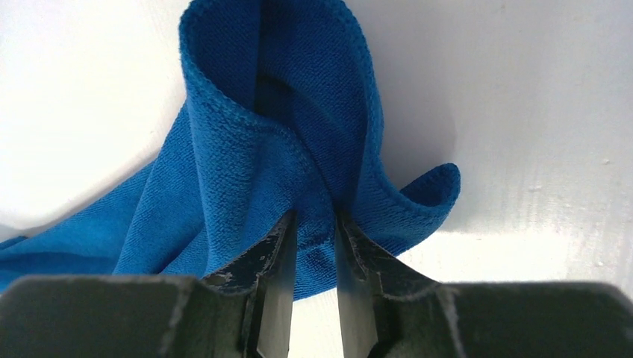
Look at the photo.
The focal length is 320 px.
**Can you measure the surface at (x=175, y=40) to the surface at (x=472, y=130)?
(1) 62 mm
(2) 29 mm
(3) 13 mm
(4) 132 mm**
(4) 132 mm

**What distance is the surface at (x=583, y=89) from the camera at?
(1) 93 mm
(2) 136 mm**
(1) 93 mm

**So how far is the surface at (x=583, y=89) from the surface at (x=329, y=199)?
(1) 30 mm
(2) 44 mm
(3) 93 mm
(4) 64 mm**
(3) 93 mm

